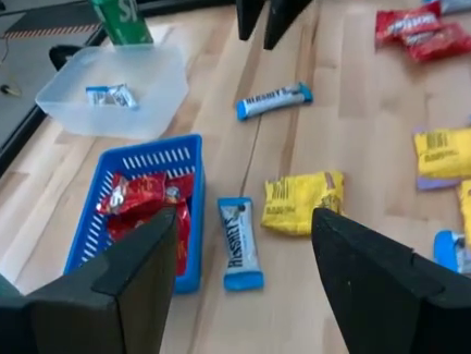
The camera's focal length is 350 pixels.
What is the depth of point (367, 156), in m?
0.35
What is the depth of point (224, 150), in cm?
40.8
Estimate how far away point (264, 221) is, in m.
0.31
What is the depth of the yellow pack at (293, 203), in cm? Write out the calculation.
Actual span ≈ 6.6 cm
Opposite edges: (265, 203), (342, 203)
Apparent span = 342 − 265 = 77 px
Distance from the camera = focal length × actual span ÷ apparent span = 350 × 6.6 ÷ 77 = 30.0 cm
